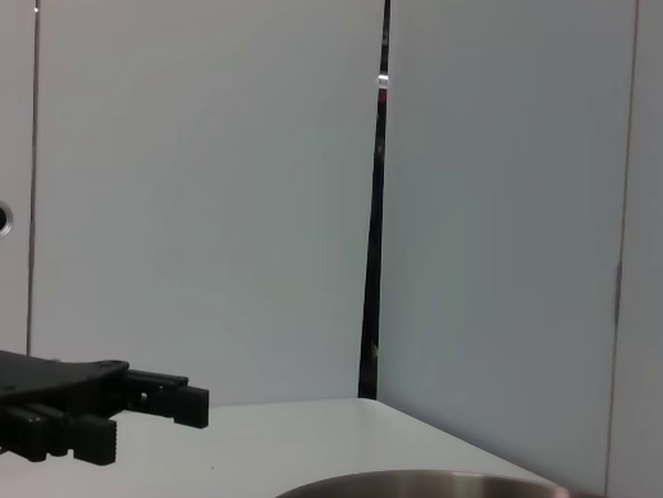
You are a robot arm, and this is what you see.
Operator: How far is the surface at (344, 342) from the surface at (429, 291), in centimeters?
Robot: Around 14.2 cm.
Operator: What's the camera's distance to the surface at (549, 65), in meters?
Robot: The camera is 0.717 m from the surface at (549, 65).
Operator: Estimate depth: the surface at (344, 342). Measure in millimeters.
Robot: It's about 977 mm away.
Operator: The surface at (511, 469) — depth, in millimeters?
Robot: Roughly 746 mm from the viewpoint.
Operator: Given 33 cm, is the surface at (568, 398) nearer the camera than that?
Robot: no
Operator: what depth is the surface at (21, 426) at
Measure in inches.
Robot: 14.3 in, roughly.
